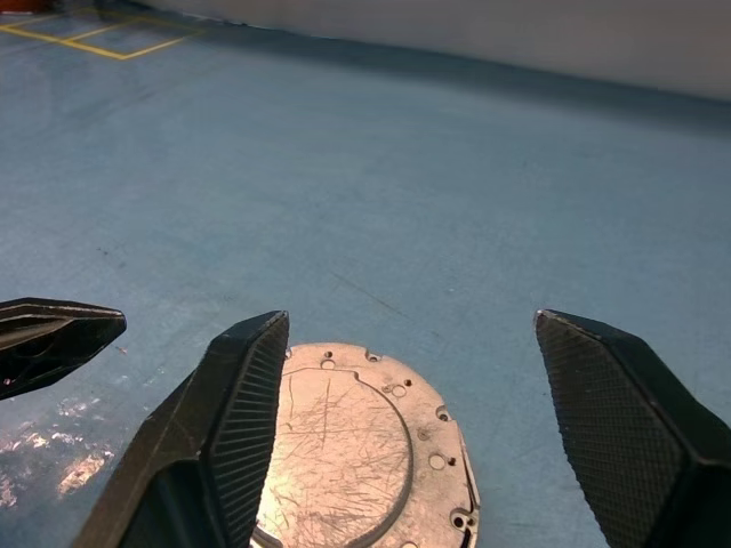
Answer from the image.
The camera sees point (x=210, y=384) at a depth of 6.9 cm.
The scene depth at point (x=611, y=332) is 8.1 cm.
From the lens, point (x=56, y=491) is about 17.7 cm away.
The range from the camera to point (x=221, y=133) is 41.5 cm.
The distance between the lens and point (x=527, y=168) is 35.8 cm.
Point (x=221, y=133) lies at a distance from point (x=125, y=219) of about 14.7 cm.
